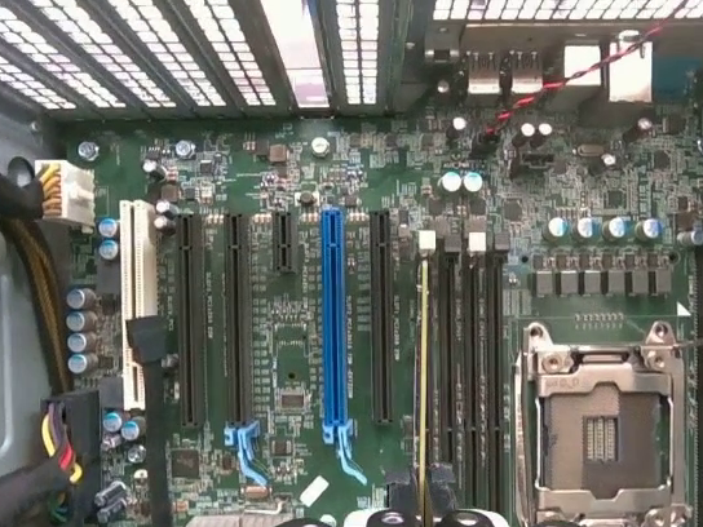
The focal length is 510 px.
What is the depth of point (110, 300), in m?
0.219
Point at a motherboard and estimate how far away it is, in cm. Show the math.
Location: (385, 292)
Endpoints: (73, 356), (701, 335)
Span in pixels = √((701 - 73)² + (356 - 335)²) = 628 px
Physical span ≈ 27.2 cm
Distance from the camera = focal length × physical span / span in pixels = 510 × 27.2 / 628 = 22.1 cm
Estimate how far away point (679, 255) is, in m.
0.224
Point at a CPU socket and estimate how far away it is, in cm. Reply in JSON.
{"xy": [600, 408], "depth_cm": 22.1}
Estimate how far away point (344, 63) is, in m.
0.173
